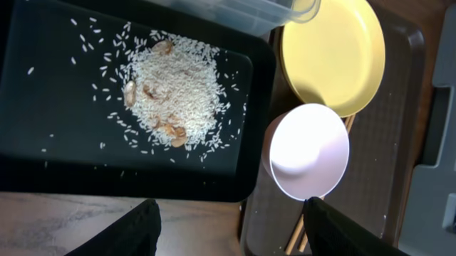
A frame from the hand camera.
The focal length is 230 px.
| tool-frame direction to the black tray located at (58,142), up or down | down |
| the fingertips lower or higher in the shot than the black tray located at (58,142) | lower |
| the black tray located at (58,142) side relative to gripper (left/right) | left |
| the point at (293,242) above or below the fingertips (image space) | below |
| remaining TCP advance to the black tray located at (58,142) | 0.126 metres |
